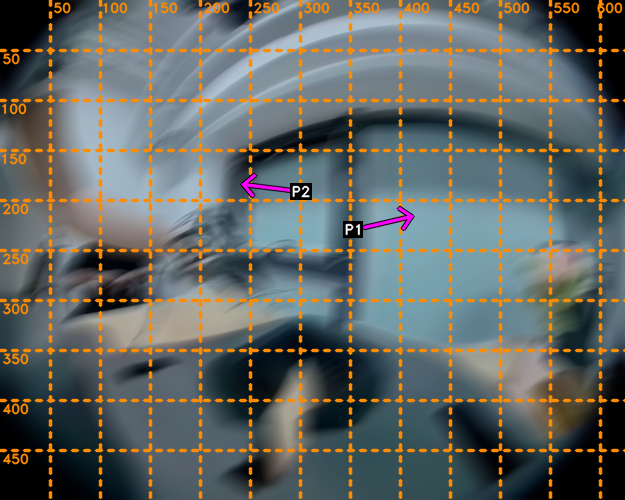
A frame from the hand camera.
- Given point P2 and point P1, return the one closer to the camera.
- point P1
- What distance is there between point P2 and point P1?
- approx. 117.7 centimetres
